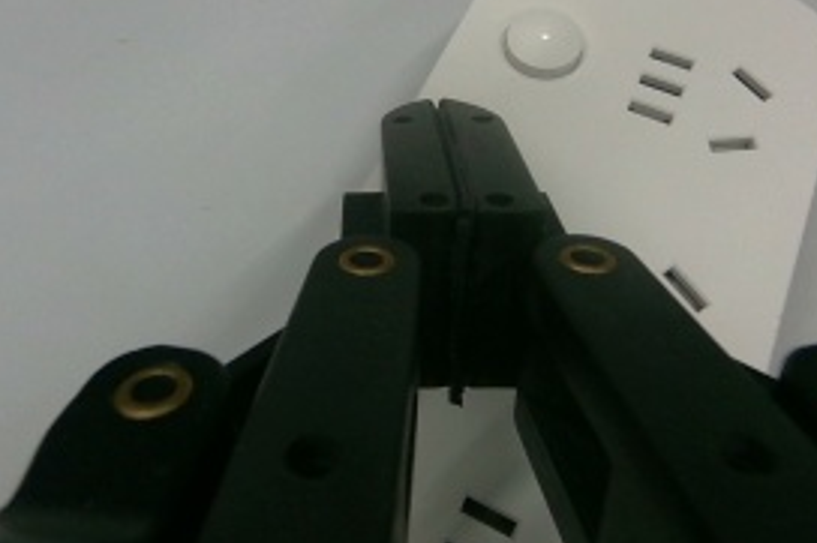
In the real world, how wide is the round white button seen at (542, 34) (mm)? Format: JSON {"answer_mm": 15}
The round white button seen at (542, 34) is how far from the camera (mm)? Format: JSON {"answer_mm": 124}
